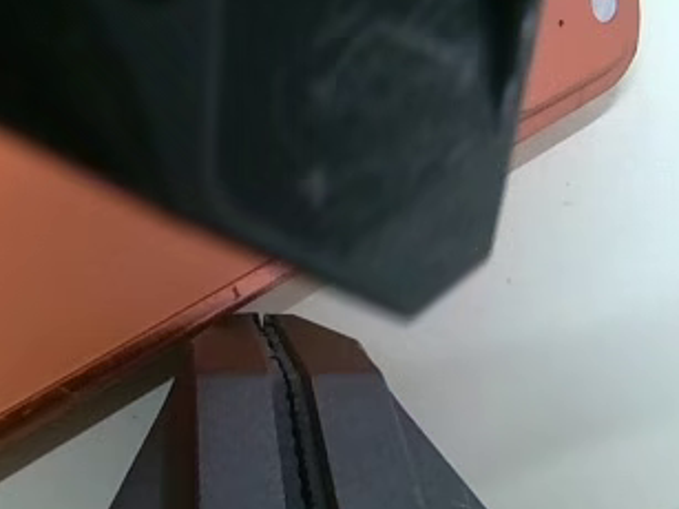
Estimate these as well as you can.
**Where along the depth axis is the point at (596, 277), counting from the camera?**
124 mm

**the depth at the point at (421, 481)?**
70 mm

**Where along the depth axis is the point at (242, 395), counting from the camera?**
74 mm

